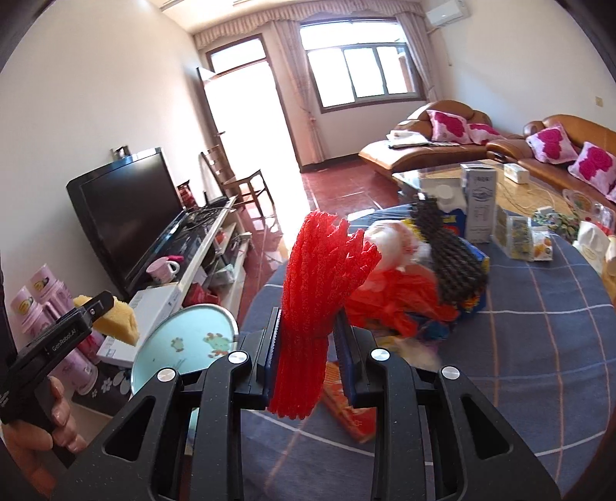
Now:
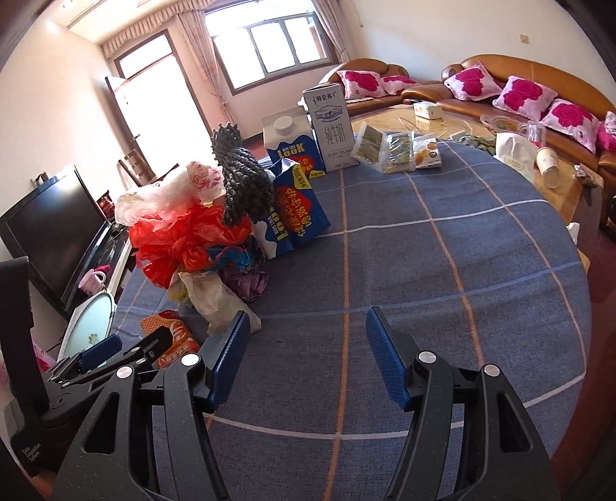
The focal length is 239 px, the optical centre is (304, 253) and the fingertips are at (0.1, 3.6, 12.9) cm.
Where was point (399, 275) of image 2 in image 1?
[527, 355]
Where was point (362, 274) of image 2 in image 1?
[506, 351]
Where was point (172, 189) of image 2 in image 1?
[388, 253]
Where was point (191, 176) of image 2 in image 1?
[401, 242]
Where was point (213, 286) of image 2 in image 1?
[422, 353]
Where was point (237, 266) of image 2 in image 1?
[433, 336]
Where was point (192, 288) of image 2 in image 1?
[407, 352]
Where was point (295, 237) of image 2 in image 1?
[462, 313]
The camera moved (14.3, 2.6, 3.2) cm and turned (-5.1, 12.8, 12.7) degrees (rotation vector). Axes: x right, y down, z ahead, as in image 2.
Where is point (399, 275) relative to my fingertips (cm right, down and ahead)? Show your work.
In image 1: (527, 355)
Lens distortion: too large to triangulate
Depth ~ 17.9 cm
Right of the camera ~ 7.6 cm
Down from the camera ~ 1.8 cm
Offset = (right, down, depth) - fingertips = (7.6, 1.8, 17.9) - (0.1, 3.6, 12.9) = (7.5, -1.8, 5.0) cm
Between the fingers? no
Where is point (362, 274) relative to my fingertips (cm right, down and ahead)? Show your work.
In image 1: (506, 351)
Lens distortion: too large to triangulate
Depth ~ 19.3 cm
Right of the camera = (x - centre x) * depth / focal length = (362 - 304) * 19.3 / 239 = 4.7 cm
Down from the camera = (y - centre y) * depth / focal length = (274 - 253) * 19.3 / 239 = 1.7 cm
Offset = (right, down, depth) - fingertips = (4.7, 1.7, 19.3) - (0.1, 3.6, 12.9) = (4.6, -1.9, 6.4) cm
Between the fingers? no
